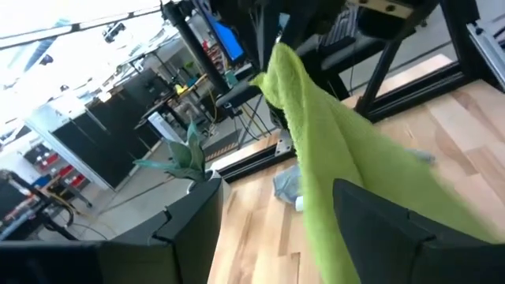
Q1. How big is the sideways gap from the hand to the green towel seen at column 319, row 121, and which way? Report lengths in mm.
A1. Roughly 25mm to the right for the green towel.

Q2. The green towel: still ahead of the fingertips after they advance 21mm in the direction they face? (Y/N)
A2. Y.

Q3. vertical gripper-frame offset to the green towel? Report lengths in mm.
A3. 20mm up in the tool frame.

